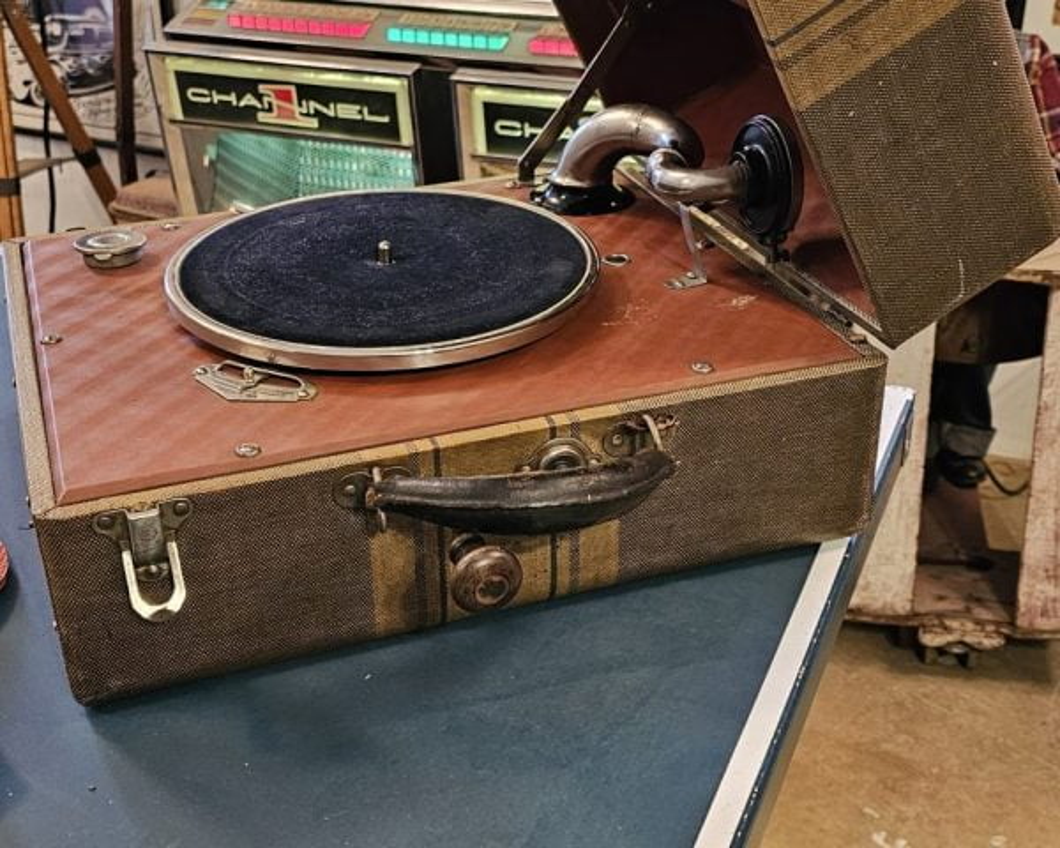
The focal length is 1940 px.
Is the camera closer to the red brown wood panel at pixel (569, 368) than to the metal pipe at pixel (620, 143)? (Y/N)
Y
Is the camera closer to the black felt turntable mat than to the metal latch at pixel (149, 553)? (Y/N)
N
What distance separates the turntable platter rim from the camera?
97.6cm
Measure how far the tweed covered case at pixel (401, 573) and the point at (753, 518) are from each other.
19.5cm
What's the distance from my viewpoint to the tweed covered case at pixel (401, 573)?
96.1cm
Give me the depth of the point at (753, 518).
102.7cm
